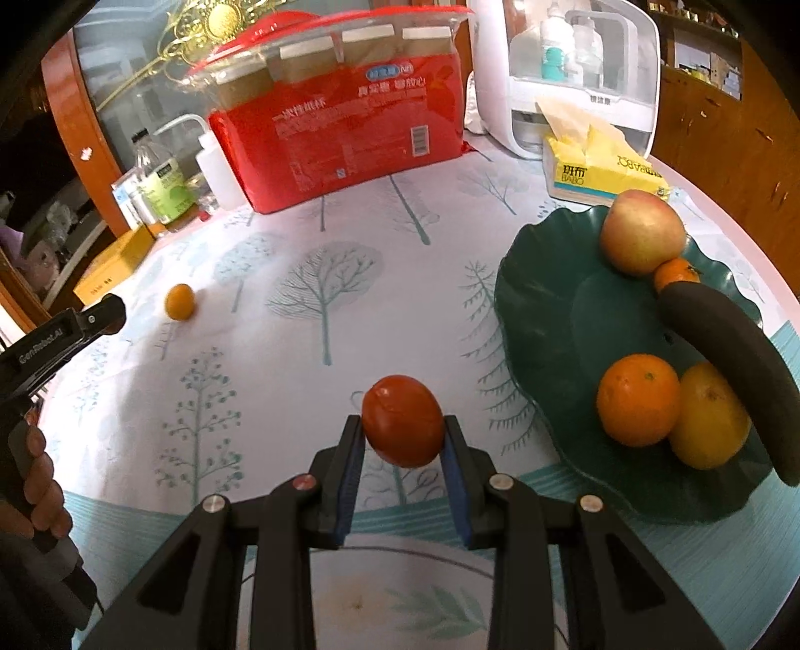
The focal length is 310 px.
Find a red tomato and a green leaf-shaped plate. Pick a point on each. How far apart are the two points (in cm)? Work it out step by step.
Red tomato: at (403, 420), depth ≈ 9.9 cm
Green leaf-shaped plate: at (560, 320), depth ≈ 16.9 cm
Gap across the image ≈ 10.5 cm
Depth gap = 16.9 - 9.9 = 7.0 cm
Straight-line distance = √(gap across the image² + depth gap²) = √(10.5² + 7.0²) = 12.6 cm
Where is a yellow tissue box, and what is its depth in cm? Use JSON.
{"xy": [595, 170], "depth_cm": 21.6}
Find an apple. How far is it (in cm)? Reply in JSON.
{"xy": [643, 233], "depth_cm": 14.0}
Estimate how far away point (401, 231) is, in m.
0.254
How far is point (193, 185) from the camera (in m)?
0.354
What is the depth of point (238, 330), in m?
0.216
